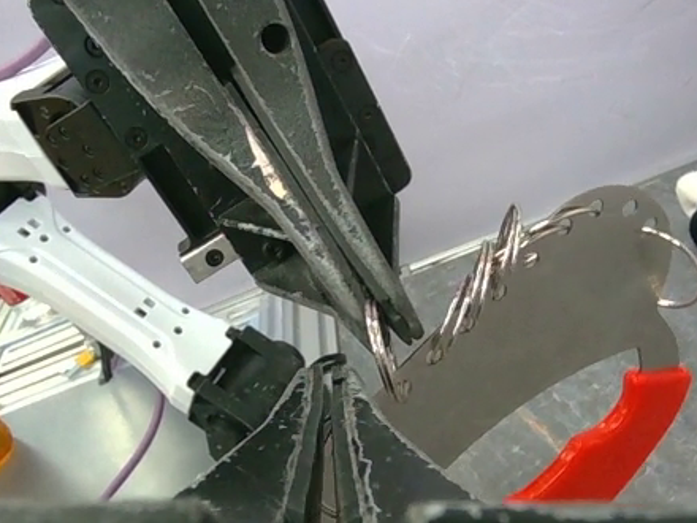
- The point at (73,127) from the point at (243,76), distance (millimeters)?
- roughly 168 mm
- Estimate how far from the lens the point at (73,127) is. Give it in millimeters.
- roughly 307 mm
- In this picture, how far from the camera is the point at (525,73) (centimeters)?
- roughly 72.3 cm
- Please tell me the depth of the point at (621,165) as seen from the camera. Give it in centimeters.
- roughly 78.8 cm
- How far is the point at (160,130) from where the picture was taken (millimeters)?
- roughly 195 mm
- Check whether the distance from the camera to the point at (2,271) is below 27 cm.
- no
